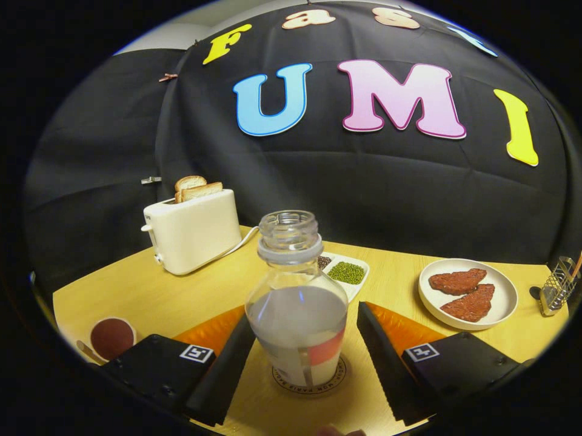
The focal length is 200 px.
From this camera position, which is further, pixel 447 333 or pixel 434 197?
pixel 434 197

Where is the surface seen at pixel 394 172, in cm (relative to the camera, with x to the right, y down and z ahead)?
(26.5, -13.8, 45.2)

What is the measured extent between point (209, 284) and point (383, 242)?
46.3 cm

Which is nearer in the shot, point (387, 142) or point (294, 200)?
point (387, 142)

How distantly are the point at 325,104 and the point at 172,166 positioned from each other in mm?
825

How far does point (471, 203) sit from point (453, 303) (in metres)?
0.35

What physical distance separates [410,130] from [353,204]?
288 millimetres

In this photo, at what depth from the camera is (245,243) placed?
21.61 inches

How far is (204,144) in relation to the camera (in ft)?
2.43

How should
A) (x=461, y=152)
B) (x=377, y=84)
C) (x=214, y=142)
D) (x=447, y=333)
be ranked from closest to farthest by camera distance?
(x=447, y=333) → (x=461, y=152) → (x=377, y=84) → (x=214, y=142)

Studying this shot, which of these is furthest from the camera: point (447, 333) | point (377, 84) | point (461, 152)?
point (377, 84)

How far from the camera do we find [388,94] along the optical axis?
38.7cm

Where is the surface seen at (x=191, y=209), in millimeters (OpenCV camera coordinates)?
(-208, -21, 379)

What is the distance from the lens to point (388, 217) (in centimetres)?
49.2

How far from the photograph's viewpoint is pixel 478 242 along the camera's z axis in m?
0.37

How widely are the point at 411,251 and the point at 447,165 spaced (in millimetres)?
296

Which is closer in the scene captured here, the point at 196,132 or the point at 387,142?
the point at 387,142

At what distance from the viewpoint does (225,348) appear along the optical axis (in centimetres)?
7.9

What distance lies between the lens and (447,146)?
360mm

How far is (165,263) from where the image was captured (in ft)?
1.22

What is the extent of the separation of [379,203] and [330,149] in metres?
0.22

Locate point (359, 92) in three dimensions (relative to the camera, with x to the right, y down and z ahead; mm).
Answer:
(176, -403, 421)

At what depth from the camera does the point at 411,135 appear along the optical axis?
0.40 m
